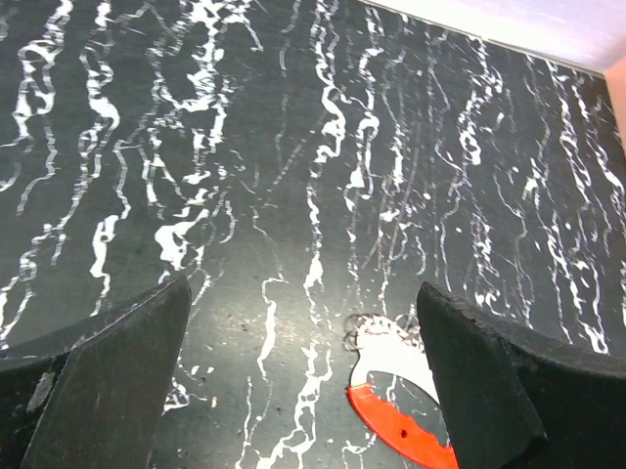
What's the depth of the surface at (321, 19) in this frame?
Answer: 44.6 centimeters.
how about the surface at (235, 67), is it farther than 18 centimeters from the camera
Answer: Yes.
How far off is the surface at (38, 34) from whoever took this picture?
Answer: 34.6 centimeters.
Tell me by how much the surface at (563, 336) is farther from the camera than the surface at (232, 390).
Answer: 9.9 centimeters.
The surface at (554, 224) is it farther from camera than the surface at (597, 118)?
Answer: No.
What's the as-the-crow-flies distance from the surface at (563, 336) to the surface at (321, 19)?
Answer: 44.2 centimeters.
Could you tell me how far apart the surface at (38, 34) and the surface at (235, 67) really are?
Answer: 17.8 centimeters.
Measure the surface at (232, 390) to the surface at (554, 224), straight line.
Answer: 39.9 centimeters.
